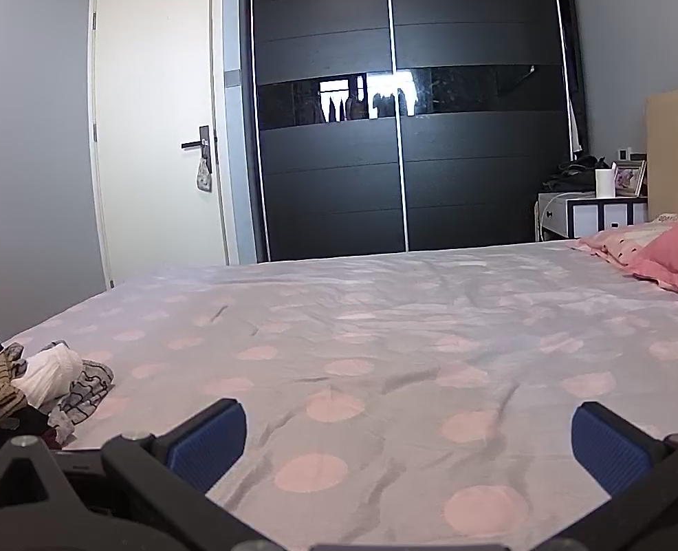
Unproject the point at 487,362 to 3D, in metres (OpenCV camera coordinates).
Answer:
(0.215, 0.128, 0.728)

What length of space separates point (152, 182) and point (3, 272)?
102.0cm

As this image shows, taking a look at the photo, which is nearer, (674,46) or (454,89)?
(674,46)

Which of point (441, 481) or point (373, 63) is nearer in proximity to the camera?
point (441, 481)

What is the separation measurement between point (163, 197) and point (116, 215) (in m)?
0.345

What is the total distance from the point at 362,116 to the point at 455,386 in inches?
86.51

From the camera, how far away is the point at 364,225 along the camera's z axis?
8.959 ft

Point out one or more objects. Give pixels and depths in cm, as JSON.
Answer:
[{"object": "white door", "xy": [159, 115], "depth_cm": 268.0}]

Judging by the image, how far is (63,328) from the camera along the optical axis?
46.83 inches

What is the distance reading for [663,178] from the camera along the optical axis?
1.559 metres

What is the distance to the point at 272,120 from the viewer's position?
270.0 cm

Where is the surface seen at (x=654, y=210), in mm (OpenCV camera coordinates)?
(1162, -248, 1657)

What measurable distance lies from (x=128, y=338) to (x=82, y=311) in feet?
1.366

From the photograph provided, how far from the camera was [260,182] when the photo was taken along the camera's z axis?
9.110ft

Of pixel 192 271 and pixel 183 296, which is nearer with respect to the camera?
pixel 183 296

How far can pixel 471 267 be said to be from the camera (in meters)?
1.415

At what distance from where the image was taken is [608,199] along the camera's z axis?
1.819 metres

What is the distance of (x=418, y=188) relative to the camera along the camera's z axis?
2.652 metres
